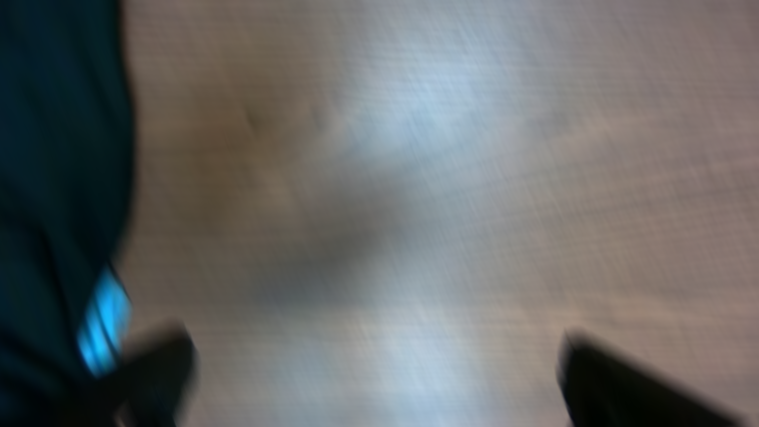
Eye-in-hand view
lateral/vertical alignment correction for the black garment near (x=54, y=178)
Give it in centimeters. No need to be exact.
17 to the left, then 0 up

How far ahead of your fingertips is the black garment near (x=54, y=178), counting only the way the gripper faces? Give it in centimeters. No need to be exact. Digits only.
11

